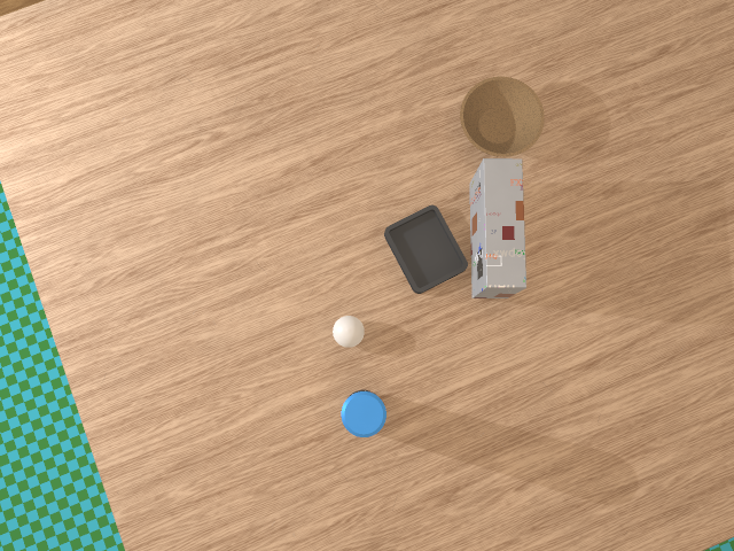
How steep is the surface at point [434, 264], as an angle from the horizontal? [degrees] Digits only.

0

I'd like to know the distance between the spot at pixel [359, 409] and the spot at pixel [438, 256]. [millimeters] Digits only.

266

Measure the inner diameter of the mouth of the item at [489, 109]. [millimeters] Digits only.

109

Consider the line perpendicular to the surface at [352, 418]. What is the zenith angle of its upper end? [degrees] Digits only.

1

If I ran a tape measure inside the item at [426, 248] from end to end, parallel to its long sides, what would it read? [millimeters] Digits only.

92

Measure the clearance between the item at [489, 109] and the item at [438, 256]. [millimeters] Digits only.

97

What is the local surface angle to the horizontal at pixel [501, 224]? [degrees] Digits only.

0

